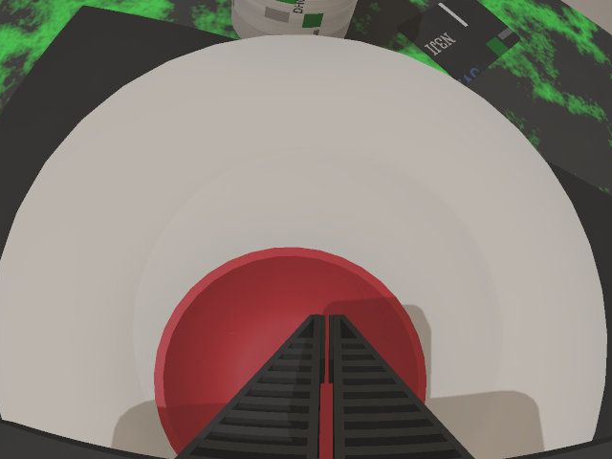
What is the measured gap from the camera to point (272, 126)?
0.560ft

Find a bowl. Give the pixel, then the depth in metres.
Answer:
(259,321), 0.143 metres

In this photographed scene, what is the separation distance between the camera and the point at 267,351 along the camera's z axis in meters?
0.14

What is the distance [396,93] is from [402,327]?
0.11 metres

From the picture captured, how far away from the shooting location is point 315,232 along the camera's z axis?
0.531 ft

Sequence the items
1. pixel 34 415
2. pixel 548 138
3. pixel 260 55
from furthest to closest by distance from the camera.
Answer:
1. pixel 548 138
2. pixel 260 55
3. pixel 34 415

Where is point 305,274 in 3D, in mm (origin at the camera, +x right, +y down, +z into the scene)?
(0, 16, 138)

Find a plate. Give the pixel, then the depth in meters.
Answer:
(306, 180), 0.169 meters

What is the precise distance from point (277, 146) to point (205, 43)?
2.96 inches

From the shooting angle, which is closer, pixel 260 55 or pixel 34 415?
pixel 34 415

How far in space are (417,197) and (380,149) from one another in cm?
2.7

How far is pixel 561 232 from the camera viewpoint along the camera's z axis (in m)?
0.17

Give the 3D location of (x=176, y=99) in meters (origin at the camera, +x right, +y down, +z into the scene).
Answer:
(-0.055, -0.055, 0.161)

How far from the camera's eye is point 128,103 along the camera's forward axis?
0.506 feet

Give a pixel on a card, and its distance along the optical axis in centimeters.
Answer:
(460, 36), 22.2 centimeters

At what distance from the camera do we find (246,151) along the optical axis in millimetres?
167

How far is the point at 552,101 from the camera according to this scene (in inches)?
8.64

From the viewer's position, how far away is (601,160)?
0.21m

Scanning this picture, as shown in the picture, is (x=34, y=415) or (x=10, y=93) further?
(x=10, y=93)

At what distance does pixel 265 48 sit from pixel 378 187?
0.08m
